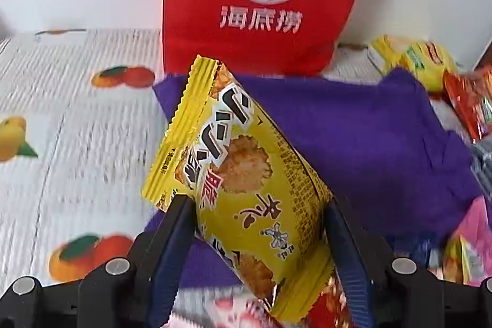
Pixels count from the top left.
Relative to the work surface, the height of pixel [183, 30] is 0.064 meters.
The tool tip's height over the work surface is 0.145 meters.
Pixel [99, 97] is 0.000 meters above the work surface.
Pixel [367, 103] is 0.018 meters above the work surface.
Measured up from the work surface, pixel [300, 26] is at 0.083 meters.
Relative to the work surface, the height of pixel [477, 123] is 0.029 meters.
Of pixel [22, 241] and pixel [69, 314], pixel [69, 314] is higher.
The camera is 0.260 meters above the work surface.
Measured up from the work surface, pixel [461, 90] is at 0.045 meters.
